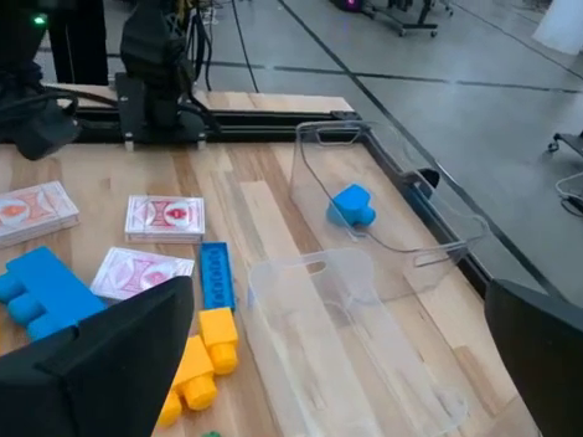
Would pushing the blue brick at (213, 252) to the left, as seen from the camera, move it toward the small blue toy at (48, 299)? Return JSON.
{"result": "yes"}
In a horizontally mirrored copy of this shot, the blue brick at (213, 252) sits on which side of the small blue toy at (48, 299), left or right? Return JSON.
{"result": "left"}
